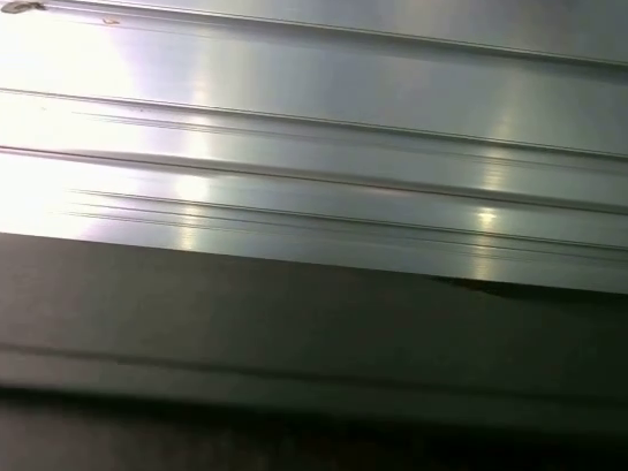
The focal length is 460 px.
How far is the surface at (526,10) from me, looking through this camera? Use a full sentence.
The distance between the lens and the surface at (526,10) is 7.6 inches.

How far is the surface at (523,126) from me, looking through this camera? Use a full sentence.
The distance between the lens and the surface at (523,126) is 8.2 inches.

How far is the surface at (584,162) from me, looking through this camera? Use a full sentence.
The distance between the lens and the surface at (584,162) is 8.4 inches.

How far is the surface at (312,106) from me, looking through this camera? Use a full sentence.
The distance between the lens and the surface at (312,106) is 8.1 inches.

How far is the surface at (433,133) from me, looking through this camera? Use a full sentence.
The distance between the lens and the surface at (433,133) is 8.2 inches.

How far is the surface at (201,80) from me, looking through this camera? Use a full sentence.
The distance between the lens and the surface at (201,80) is 8.0 inches.

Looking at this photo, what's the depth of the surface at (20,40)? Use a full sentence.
The estimated depth of the surface at (20,40) from the camera is 7.9 inches.

